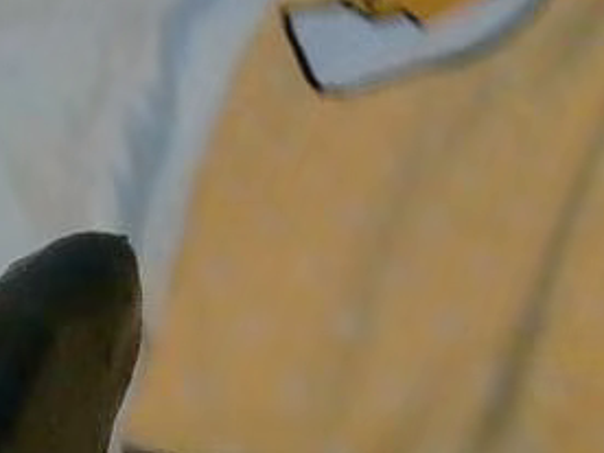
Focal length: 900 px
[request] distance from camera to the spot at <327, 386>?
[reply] 0.287 metres.
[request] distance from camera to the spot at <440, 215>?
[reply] 0.317 metres.
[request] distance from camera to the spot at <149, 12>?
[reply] 0.574 metres.
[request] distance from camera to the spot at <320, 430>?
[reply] 0.279 metres.
